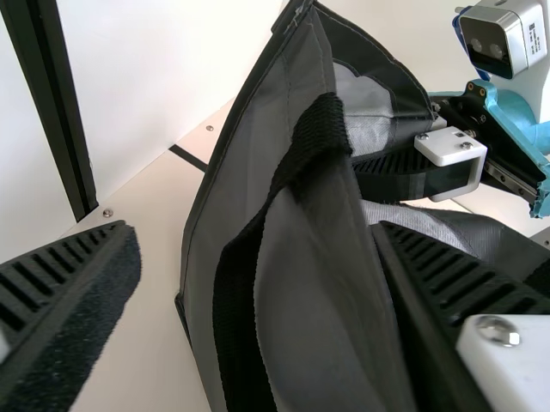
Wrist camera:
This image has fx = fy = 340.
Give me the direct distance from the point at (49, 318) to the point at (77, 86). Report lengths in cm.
33.9 cm
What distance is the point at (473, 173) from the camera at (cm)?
23.1 cm
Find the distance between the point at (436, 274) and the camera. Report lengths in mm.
84 mm
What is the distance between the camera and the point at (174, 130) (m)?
0.574 m
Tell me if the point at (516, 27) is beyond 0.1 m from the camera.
yep
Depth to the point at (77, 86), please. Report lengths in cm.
34.0 cm
